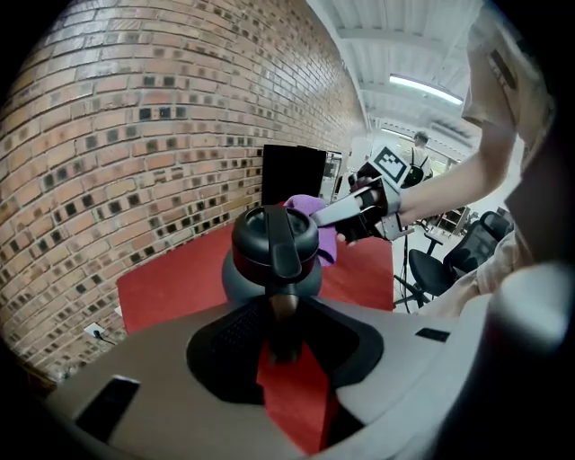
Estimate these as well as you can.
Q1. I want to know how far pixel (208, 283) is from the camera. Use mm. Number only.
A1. 288

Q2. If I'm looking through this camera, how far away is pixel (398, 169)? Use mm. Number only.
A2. 169

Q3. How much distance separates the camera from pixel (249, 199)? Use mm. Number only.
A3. 888

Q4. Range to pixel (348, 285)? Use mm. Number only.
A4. 326

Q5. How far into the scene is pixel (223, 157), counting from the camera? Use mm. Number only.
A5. 612

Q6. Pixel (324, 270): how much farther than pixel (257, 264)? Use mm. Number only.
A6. 260

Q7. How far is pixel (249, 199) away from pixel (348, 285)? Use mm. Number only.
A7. 770

